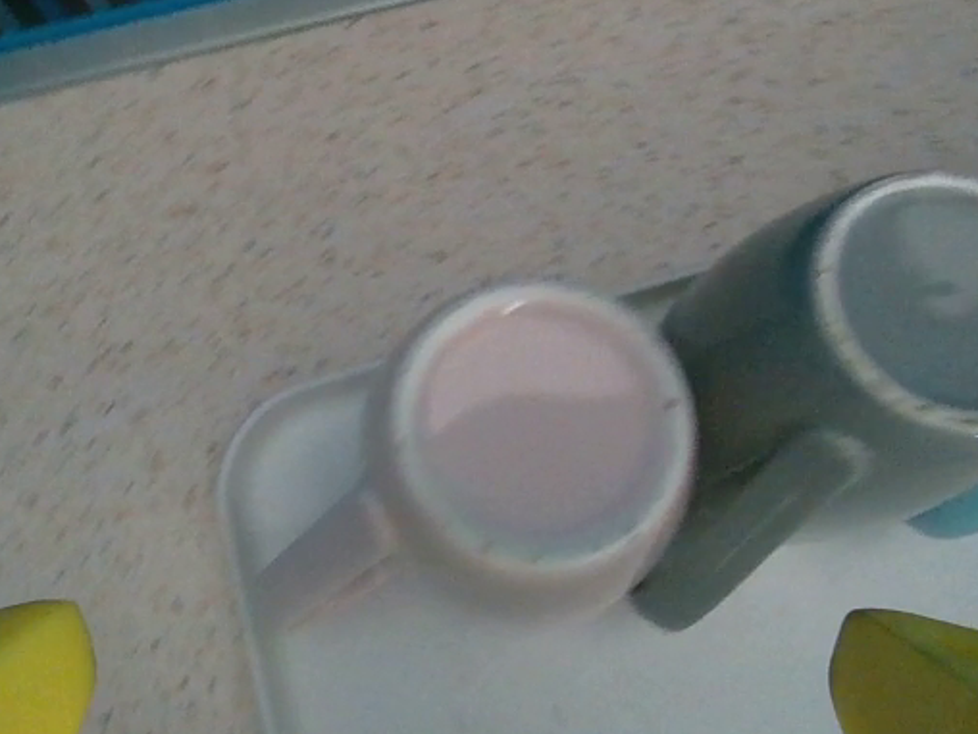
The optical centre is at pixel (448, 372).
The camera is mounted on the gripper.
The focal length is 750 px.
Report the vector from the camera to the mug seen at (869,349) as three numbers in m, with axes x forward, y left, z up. (0.135, -0.076, 0.004)
